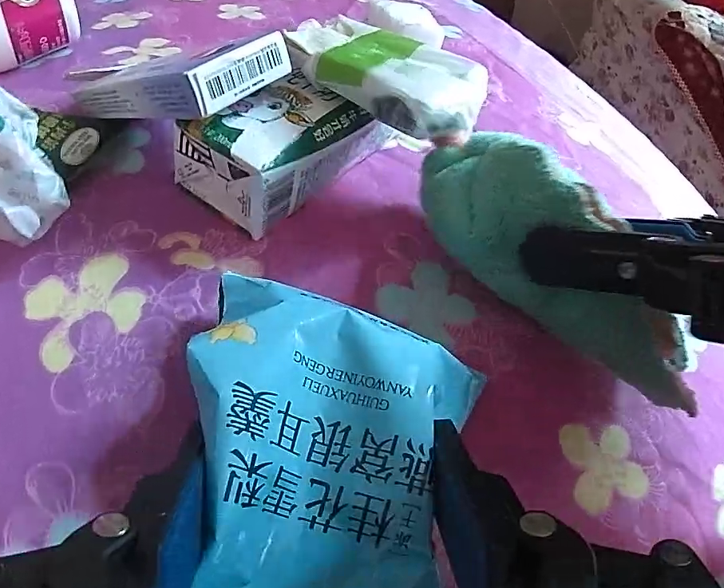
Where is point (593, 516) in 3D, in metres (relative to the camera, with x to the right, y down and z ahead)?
(0.080, 0.074, 0.140)

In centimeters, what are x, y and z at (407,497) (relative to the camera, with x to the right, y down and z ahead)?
(1.1, 4.6, 10.4)

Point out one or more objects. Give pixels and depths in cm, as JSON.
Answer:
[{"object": "teal cloth", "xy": [518, 230], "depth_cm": 15.4}, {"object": "crumpled wrapper", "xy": [11, 166], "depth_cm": 13.9}, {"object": "white-and-green wrapper", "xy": [390, 70], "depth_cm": 16.8}, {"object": "blue snack packet", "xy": [318, 477], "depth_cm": 10.2}, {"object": "white-and-pink bottle", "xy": [7, 38], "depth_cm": 21.1}, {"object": "small barcoded box", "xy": [191, 78], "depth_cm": 13.9}]

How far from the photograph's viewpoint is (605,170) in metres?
0.27

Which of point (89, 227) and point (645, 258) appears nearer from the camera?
point (645, 258)

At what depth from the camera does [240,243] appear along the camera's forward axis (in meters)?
0.18

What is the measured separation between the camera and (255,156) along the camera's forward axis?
15.8 centimetres

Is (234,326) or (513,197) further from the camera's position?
(513,197)

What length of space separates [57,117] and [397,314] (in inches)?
6.83

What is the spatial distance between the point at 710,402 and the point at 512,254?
0.13 m

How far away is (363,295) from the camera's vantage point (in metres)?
0.18

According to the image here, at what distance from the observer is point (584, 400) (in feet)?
0.55

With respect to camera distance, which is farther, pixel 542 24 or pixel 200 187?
pixel 542 24

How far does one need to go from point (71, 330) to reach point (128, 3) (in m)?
0.32

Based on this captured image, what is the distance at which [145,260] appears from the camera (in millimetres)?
167

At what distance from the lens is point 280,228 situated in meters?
0.19

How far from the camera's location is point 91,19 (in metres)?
0.29

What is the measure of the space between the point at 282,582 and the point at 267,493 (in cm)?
2.0
